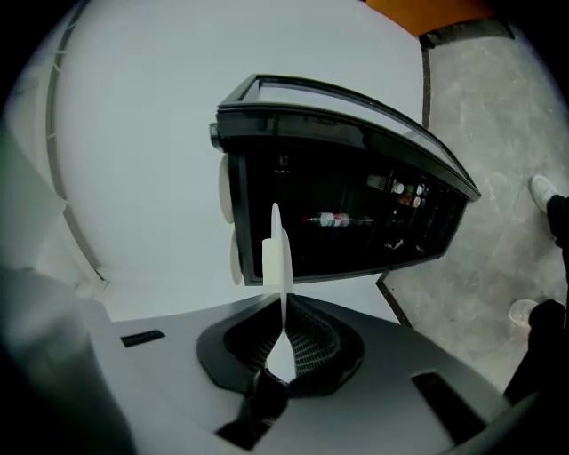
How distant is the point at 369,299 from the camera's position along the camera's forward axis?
34.00 inches

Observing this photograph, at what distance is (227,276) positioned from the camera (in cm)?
77.3

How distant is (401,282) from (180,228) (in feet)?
4.944

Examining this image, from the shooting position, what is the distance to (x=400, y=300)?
0.761m

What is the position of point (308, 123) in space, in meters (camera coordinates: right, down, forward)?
(0.031, -0.142, 0.153)

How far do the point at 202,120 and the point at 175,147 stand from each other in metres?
0.157

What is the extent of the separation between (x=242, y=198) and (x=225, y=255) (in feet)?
1.828

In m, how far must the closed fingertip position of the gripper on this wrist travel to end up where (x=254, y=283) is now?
0.278

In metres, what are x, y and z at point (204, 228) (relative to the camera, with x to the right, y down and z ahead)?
(-0.402, 0.003, 0.609)

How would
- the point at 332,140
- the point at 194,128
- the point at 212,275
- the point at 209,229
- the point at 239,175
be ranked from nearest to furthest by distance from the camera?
the point at 332,140 → the point at 239,175 → the point at 194,128 → the point at 209,229 → the point at 212,275

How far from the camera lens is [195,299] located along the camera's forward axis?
2.572 feet

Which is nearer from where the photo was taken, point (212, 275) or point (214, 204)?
point (214, 204)

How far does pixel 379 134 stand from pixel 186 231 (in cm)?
80.8

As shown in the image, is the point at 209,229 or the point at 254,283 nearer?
the point at 254,283

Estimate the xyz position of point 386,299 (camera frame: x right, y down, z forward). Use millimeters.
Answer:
(793, 563, 832)

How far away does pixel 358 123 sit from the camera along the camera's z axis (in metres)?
0.152

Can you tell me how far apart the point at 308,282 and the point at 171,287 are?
101.4 centimetres

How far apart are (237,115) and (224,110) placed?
0.019 metres

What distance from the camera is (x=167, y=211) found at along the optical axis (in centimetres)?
53.4

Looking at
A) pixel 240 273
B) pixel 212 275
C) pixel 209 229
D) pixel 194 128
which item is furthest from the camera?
pixel 212 275

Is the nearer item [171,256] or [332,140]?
[332,140]

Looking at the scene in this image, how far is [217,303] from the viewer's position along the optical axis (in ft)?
2.658

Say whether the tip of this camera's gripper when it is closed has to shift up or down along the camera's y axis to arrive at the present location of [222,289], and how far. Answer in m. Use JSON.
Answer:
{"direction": "down", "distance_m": 0.363}

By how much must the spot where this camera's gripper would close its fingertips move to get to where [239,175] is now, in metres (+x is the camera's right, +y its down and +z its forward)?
(-0.074, -0.147, 0.116)

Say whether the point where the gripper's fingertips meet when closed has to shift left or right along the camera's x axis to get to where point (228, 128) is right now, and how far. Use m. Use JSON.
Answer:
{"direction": "left", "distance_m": 0.071}

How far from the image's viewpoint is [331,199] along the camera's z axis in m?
0.564

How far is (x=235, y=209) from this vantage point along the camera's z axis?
9.87 inches
